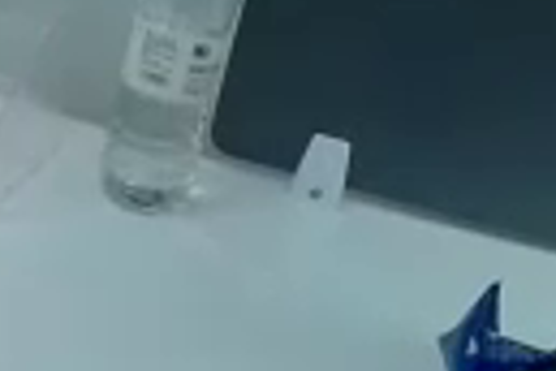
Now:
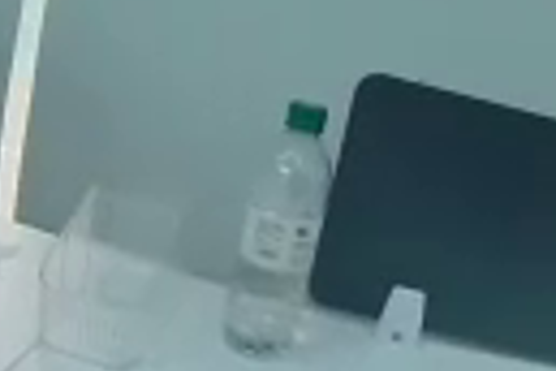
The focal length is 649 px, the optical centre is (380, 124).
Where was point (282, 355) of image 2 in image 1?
[173, 211]
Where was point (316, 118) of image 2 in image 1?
out of view
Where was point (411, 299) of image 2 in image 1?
[334, 151]
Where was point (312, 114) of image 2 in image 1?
out of view
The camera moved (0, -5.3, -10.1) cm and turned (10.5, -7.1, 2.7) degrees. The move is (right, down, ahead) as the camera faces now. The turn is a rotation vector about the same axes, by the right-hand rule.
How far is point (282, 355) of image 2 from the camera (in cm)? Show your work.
Match in image 1: (173, 211)
Lens distortion: too large to triangulate
Depth by eye ≈ 55.0 cm
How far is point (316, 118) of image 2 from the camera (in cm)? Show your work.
Match in image 1: out of view, so can't triangulate
Depth by eye ≈ 52.1 cm
